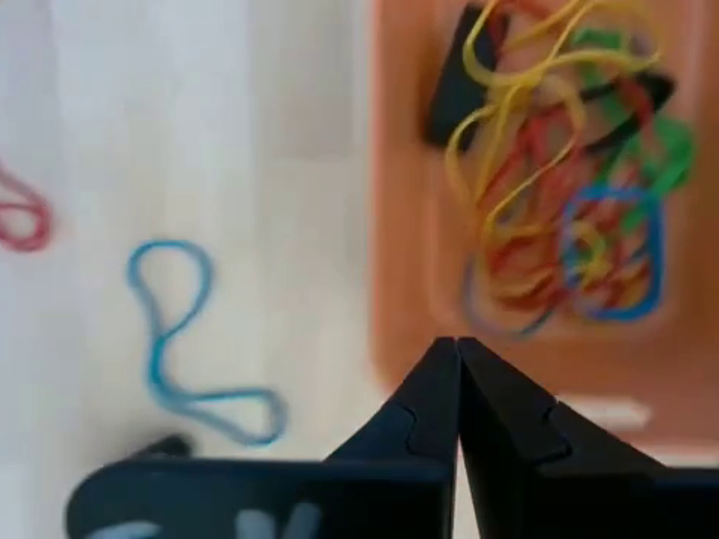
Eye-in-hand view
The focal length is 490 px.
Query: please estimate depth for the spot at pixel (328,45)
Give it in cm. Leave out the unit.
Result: 21.9
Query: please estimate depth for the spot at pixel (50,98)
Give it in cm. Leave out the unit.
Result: 24.3
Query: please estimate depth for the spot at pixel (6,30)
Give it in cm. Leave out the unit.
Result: 24.2
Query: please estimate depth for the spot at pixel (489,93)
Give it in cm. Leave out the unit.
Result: 19.3
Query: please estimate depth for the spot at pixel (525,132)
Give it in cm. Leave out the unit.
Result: 20.1
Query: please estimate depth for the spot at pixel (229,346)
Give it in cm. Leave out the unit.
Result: 24.7
